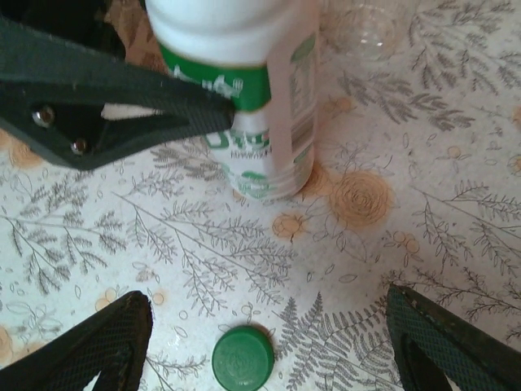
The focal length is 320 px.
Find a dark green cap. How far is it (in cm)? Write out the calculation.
Pixel: (242, 357)
Edges: (212, 357), (273, 357)
Span in pixels = 273 - 212 = 61 px
Physical span ~ 4.1 cm
Distance = focal length * physical span / span in pixels = 320 * 4.1 / 61 = 21.5 cm
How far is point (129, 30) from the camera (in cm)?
29.5
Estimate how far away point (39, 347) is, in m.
0.228
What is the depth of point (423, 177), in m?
0.228
